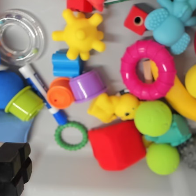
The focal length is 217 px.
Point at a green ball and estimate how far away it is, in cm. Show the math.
Location: (162, 159)
Endpoints: (145, 158), (179, 160)
Span in pixels = √((179 - 145)² + (160 - 158)²) = 34 px
Physical span ≈ 6.2 cm
Depth = focal length × physical span / span in pixels = 217 × 6.2 / 34 = 39.6 cm
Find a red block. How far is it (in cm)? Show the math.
Location: (117, 144)
Endpoints: (93, 153), (141, 139)
Span in pixels = √((141 - 93)² + (153 - 139)²) = 50 px
Physical span ≈ 9.7 cm
Depth = focal length × physical span / span in pixels = 217 × 9.7 / 50 = 42.1 cm
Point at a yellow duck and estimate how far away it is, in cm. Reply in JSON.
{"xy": [115, 107], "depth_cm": 37.7}
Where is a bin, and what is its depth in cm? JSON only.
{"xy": [73, 169], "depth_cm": 41.8}
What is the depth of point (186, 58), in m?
0.366
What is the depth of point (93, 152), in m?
0.423
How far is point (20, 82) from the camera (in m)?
0.369
